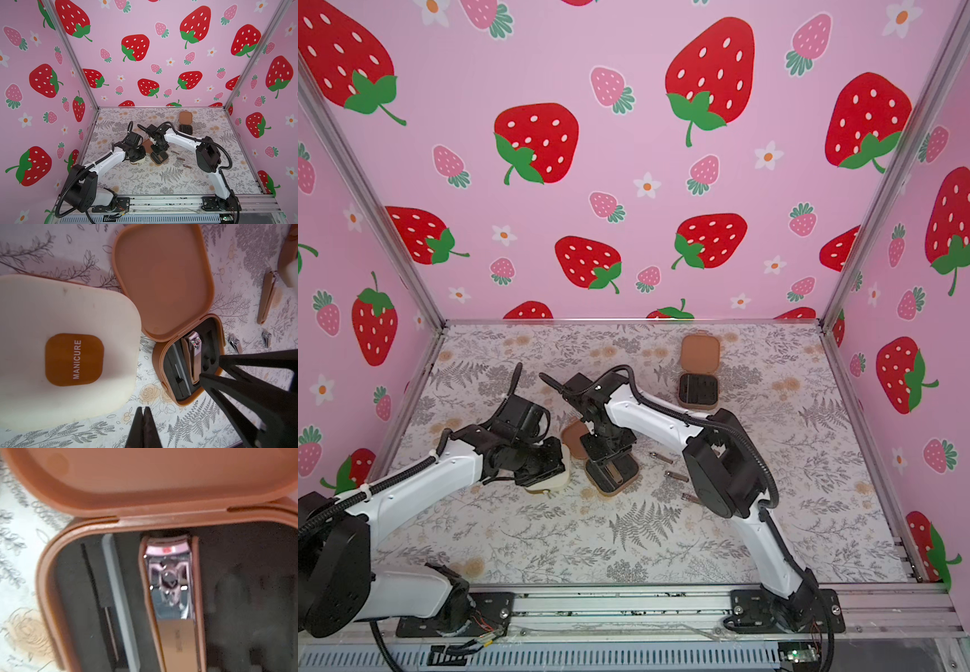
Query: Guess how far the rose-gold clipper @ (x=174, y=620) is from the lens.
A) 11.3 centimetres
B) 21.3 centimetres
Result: A)
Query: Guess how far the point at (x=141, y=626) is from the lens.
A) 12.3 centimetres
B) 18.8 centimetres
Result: A)
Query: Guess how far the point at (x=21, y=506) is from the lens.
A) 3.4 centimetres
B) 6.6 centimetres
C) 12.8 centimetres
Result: C)
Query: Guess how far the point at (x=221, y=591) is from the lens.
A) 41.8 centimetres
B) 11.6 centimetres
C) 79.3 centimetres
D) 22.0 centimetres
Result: B)
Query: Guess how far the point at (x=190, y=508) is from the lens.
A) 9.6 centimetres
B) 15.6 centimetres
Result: A)
